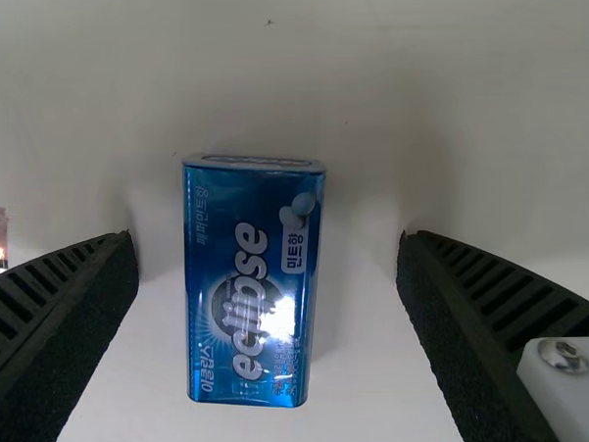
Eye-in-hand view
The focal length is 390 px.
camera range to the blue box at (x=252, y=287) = 0.108 meters
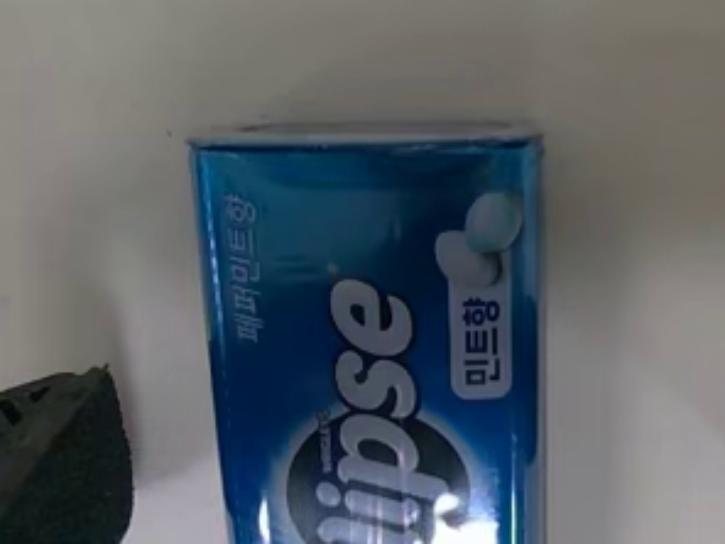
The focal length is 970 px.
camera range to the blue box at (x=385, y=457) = 0.110 meters
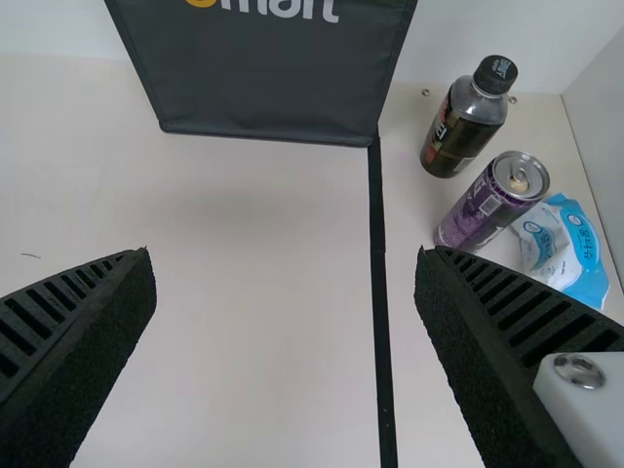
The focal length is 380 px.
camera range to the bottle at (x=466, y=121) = 0.430 meters
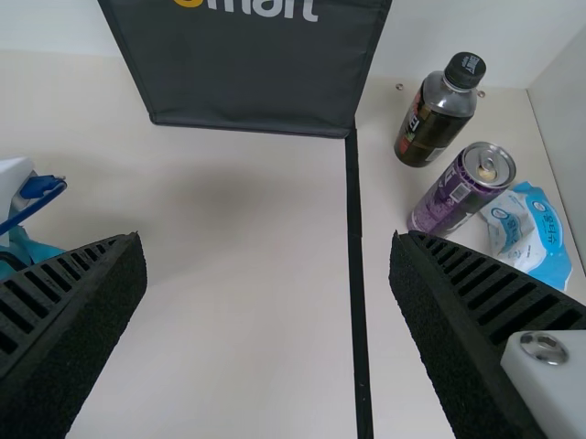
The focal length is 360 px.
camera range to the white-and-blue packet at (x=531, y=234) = 0.416 meters
